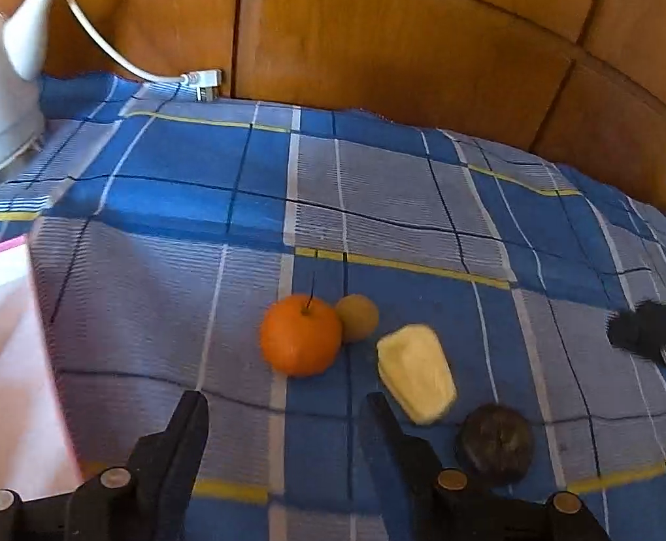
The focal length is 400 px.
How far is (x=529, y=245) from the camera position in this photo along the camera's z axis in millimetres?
327

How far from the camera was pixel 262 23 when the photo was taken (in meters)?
0.353

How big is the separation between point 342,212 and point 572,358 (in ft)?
0.677

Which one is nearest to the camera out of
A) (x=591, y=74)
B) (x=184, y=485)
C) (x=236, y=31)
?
(x=184, y=485)

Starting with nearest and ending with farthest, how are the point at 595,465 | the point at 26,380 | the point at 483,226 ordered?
the point at 26,380 < the point at 595,465 < the point at 483,226

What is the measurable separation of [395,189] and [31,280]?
0.276m

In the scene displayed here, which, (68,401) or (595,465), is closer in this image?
(68,401)

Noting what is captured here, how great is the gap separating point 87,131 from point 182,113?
0.094 m

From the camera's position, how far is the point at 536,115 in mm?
442

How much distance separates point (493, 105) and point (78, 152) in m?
0.451

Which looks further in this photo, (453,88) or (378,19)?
(453,88)

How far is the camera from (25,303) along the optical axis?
0.178 metres

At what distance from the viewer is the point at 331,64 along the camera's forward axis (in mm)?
393

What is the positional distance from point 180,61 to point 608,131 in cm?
56.3

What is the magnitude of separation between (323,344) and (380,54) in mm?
339

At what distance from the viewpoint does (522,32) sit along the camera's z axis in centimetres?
36.1

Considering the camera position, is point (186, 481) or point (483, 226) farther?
point (483, 226)

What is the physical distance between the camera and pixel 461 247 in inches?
11.93

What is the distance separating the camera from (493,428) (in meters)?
0.183

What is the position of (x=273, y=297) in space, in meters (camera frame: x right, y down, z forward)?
(-0.034, 0.016, 0.232)

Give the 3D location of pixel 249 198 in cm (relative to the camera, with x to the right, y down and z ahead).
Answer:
(-5.9, -5.2, 28.1)

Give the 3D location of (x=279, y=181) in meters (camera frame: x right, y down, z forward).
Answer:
(-0.040, -0.069, 0.303)

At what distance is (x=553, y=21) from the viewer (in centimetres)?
34.5
